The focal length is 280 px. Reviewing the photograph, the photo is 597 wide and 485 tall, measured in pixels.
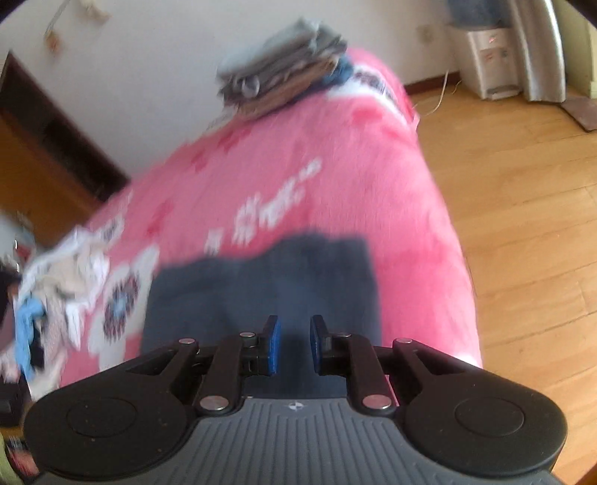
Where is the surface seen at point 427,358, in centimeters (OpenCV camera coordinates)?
(4.1, 3.2, 7.6)

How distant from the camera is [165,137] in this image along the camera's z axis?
1.442m

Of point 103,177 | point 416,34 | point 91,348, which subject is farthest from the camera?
point 103,177

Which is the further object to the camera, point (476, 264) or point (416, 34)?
point (416, 34)

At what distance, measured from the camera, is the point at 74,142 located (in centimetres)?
137.4

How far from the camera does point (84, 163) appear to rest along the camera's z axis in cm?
152.4

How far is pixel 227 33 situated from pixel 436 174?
1.149m

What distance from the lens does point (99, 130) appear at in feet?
4.395

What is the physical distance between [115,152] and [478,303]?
207.3 centimetres

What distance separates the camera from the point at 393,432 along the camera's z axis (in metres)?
0.046

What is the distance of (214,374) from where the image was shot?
68mm

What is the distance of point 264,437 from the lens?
47mm

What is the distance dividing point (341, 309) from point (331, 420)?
10.5 centimetres

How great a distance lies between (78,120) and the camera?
1252 millimetres

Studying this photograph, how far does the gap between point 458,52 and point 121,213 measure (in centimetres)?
140.1

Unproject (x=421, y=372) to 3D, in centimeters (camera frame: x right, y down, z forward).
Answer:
(3.4, 3.2, 6.6)

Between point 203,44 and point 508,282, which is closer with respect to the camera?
point 508,282

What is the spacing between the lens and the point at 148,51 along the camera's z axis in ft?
3.298

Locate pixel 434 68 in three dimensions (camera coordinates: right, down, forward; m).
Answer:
(0.721, -0.981, 1.083)

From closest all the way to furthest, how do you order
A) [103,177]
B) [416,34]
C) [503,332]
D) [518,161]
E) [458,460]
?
[458,460] < [503,332] < [518,161] < [416,34] < [103,177]

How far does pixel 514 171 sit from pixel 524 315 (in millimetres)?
543

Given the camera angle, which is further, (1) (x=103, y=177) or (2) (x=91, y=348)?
(1) (x=103, y=177)

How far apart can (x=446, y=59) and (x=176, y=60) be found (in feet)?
4.607
